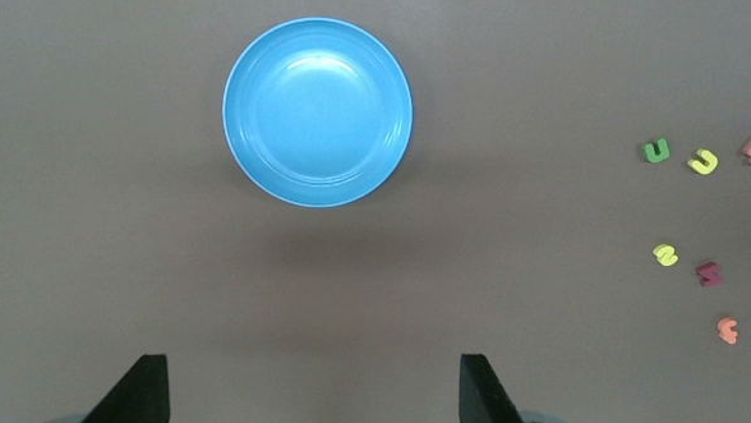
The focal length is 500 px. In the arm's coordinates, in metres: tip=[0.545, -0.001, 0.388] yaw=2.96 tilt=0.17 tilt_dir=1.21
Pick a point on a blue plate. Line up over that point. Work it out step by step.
Blue plate: pixel (318, 107)
Spot straight below the gripper: (347, 142)
Error right in the image: about -0.030 m
Error up in the image: about 0.038 m
Image right, in the arm's axes = (cos(yaw), sin(yaw)) = (cos(2.96), sin(2.96)) = (-0.984, 0.181)
Image up, in the arm's axes = (-sin(yaw), cos(yaw)) = (-0.181, -0.984)
Move = error right * image right + error up * image up = -0.030 * (-0.984, 0.181) + 0.038 * (-0.181, -0.984) = (0.023, -0.043) m
New position = tip + move = (0.545, -0.001) + (0.023, -0.043) = (0.568, -0.044) m
Distance to move = sqrt(0.023^2 + (-0.043)^2) = 0.049 m
Lined up to begin with (within 0.02 m)? 0.049 >= 0.02, so no
